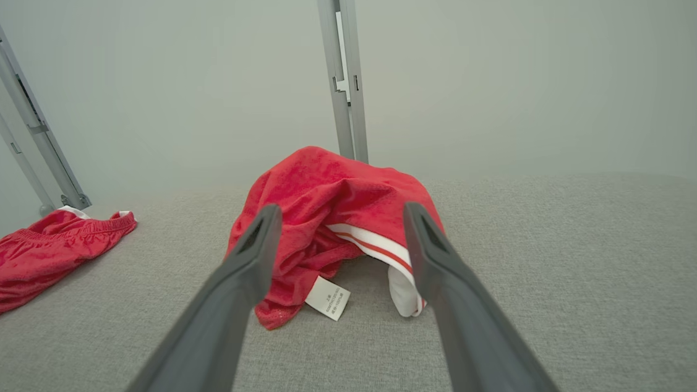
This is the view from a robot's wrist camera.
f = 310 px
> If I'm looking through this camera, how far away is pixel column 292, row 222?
approximately 23.7 cm
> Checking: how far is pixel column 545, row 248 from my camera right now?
approximately 30.0 cm
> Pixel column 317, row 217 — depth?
approximately 23.9 cm
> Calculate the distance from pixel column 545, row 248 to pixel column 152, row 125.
approximately 98.0 cm
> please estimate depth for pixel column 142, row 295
approximately 30.0 cm
